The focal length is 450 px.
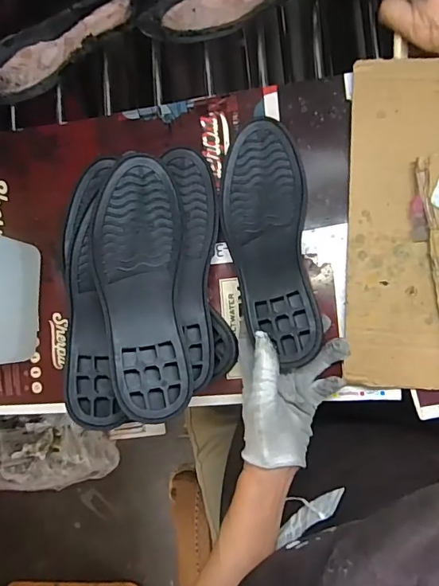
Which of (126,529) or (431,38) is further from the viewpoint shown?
(126,529)

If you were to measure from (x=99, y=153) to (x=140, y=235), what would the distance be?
5.46 inches

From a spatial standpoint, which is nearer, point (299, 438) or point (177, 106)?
point (299, 438)

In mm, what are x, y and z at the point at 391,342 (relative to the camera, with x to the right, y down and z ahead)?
(164, 47, 430)

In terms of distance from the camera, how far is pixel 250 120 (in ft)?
1.563

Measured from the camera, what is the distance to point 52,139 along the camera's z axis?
509mm

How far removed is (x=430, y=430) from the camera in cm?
51.3

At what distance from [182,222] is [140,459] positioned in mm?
1053

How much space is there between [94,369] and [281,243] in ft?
0.711

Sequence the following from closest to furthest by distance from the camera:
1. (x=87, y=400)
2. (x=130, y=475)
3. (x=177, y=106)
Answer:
1. (x=87, y=400)
2. (x=177, y=106)
3. (x=130, y=475)

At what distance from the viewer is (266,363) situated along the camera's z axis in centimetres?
40.0

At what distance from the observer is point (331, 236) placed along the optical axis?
454 millimetres

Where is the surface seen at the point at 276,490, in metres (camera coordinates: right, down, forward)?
(0.051, 0.178, 0.408)

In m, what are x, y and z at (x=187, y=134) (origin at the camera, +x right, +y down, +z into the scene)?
(-0.035, -0.172, 0.493)

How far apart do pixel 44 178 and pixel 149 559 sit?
124.3 cm

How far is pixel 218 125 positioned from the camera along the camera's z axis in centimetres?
48.7

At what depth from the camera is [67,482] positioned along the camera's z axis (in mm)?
1130

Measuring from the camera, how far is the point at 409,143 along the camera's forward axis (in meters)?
0.437

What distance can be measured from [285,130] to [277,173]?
45mm

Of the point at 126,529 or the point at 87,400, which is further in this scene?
the point at 126,529

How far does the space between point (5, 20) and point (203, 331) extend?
52.3cm

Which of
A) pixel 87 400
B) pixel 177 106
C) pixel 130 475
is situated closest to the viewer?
pixel 87 400

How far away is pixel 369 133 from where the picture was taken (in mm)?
438
